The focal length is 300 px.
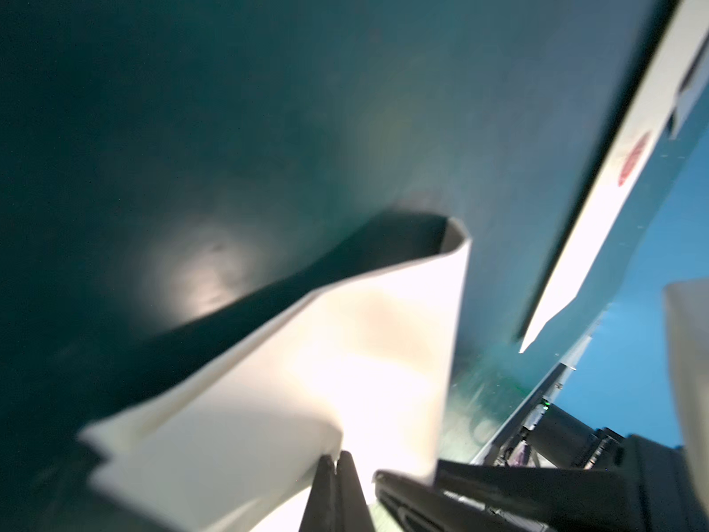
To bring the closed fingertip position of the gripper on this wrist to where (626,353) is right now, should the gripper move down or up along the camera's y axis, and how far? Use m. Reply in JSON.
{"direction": "down", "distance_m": 0.097}

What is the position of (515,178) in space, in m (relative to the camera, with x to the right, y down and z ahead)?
(0.048, -0.024, 0.095)

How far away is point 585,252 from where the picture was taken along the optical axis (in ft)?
0.671

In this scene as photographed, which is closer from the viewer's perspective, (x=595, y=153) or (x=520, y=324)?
(x=595, y=153)

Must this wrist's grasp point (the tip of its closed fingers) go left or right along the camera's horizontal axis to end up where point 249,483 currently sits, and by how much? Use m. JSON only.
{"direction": "left", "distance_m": 0.021}

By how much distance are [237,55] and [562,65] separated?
0.285 feet

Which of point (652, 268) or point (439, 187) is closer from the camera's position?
point (439, 187)

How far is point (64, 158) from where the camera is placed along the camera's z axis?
31 mm

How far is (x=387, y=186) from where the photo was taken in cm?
6.2

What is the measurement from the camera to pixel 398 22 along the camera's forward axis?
49 mm

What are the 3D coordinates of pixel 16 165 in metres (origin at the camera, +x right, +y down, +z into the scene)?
(-0.034, -0.010, 0.028)

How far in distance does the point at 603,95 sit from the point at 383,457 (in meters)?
0.149

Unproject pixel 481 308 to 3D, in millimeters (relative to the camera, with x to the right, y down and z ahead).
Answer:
(54, 18, 130)

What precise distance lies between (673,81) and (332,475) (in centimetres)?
21.8

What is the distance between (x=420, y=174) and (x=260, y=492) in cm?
8.5

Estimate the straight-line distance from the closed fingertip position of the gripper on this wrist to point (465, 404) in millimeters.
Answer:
120

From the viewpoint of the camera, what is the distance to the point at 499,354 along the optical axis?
0.600 ft

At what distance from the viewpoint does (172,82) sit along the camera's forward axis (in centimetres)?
3.4

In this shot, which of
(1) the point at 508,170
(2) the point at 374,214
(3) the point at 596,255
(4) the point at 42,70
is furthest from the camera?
(3) the point at 596,255

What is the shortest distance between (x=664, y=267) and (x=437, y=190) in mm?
626

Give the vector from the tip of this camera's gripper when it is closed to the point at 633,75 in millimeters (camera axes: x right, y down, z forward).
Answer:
(109, -122, 30)

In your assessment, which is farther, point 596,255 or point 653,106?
point 596,255

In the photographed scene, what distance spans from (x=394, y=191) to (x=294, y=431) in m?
0.060

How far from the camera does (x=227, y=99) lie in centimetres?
3.8

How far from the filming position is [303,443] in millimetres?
78

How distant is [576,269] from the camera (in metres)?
0.212

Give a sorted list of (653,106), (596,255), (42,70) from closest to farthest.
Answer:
1. (42,70)
2. (653,106)
3. (596,255)
